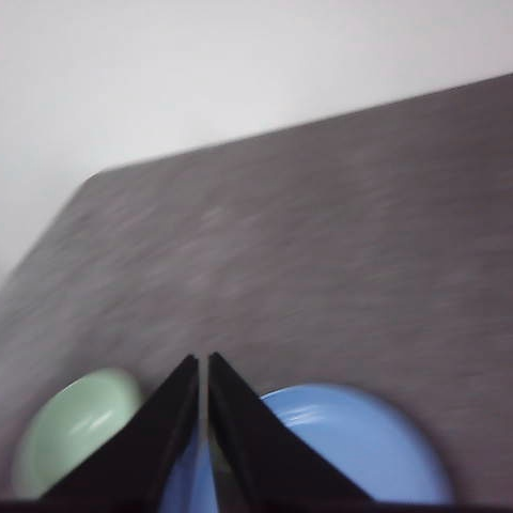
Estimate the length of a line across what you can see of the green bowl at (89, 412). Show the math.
Real size ≈ 16.9 cm
Edges: (12, 475), (129, 377)
Size in pixels = √((129 − 12)² + (475 − 377)²) = 153 px
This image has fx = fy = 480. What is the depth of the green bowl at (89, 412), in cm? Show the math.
Depth = focal length × real size ÷ size in pixels = 480 × 16.9 ÷ 153 = 53.0 cm
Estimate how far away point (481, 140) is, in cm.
56.5
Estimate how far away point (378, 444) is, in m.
0.377
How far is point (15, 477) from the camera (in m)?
0.547
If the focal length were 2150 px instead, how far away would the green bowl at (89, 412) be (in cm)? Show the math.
Depth = focal length × real size ÷ size in pixels = 2150 × 16.9 ÷ 153 = 237.5 cm
